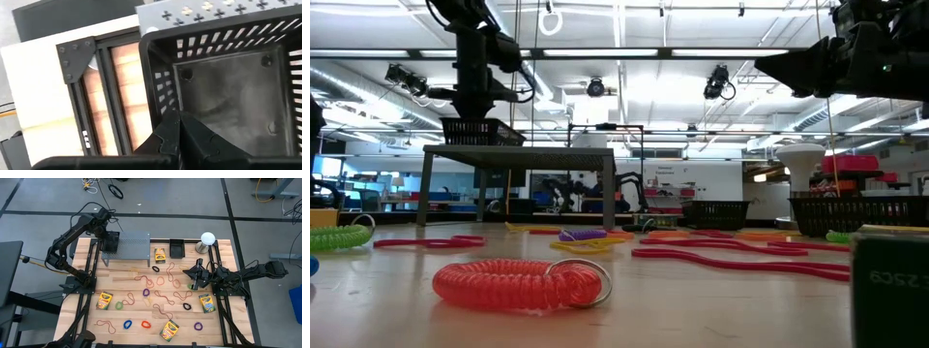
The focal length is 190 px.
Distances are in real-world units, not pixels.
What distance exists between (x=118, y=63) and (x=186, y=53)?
144 mm

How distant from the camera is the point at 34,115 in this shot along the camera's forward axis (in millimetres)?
324

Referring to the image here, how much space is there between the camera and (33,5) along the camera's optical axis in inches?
27.13

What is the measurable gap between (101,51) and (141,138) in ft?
0.485

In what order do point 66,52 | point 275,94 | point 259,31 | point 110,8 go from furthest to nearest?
point 110,8 → point 66,52 → point 275,94 → point 259,31

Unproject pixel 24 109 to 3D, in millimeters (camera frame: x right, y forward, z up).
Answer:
(-214, 326, -41)

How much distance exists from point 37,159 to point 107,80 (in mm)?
193

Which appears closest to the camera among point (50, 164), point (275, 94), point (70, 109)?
point (50, 164)

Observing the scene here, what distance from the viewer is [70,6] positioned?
665 millimetres

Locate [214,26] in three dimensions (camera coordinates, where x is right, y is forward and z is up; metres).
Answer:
(0.040, 0.116, 0.037)

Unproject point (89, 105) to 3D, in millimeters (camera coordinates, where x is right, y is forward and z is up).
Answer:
(-100, 306, -34)

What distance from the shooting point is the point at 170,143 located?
0.219 feet

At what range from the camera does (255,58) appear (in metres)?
0.201

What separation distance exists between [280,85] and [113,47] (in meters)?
0.227

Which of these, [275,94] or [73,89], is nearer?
[275,94]

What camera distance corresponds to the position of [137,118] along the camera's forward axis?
29.7cm

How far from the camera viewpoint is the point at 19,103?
327 millimetres

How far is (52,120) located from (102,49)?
152mm

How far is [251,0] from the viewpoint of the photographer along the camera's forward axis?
138 millimetres

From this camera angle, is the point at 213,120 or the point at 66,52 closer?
the point at 213,120

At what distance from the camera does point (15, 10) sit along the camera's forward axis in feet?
2.298

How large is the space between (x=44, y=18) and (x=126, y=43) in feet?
1.811

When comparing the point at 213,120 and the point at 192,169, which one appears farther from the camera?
the point at 213,120
